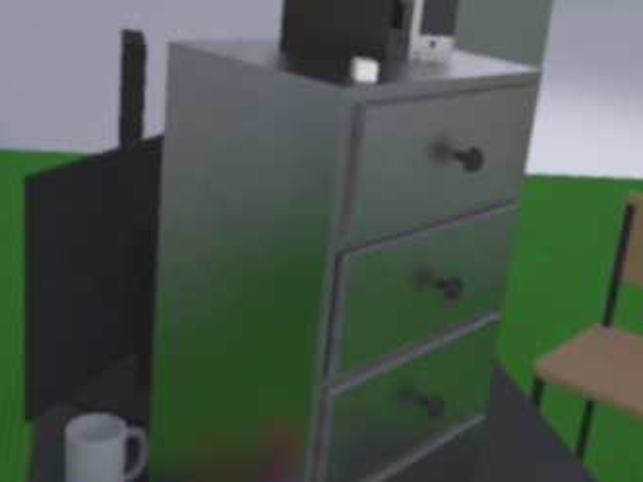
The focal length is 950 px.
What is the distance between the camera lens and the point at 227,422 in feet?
3.497

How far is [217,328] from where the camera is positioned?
3.433 feet

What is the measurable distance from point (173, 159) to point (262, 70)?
0.563 ft

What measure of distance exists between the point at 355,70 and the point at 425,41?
0.637 feet

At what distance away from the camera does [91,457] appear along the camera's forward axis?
120.0 centimetres

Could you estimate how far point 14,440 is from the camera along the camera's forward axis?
267.3 cm

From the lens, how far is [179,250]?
106.6 cm

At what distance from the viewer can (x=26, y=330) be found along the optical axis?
4.144ft

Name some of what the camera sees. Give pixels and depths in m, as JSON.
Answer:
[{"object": "monitor", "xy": [91, 281], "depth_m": 1.370}]

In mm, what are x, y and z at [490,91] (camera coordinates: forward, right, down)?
(1037, 188, -166)

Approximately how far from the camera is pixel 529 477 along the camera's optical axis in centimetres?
140.2

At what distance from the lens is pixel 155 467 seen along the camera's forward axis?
117.3 cm

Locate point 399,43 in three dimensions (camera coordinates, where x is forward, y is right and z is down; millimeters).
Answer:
(1086, 91, -228)
